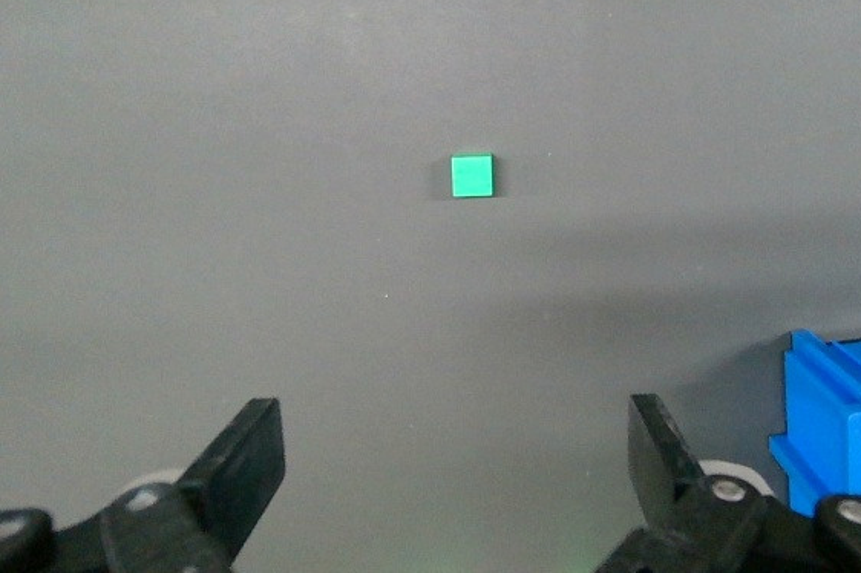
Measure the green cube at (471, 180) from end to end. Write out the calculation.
Physical span ≈ 3.9 cm
Edge pixels: (471, 153), (471, 196)
Span in pixels = 196 - 153 = 43 px
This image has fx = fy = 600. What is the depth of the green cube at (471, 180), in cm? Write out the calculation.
Distance = focal length · physical span / span in pixels = 600 · 3.9 / 43 = 54.4 cm
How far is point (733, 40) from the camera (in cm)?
53.7
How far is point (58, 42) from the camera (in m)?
0.544
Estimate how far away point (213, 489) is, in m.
0.116
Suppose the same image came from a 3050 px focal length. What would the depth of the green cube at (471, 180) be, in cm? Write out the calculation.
Distance = focal length · physical span / span in pixels = 3050 · 3.9 / 43 = 276.6 cm
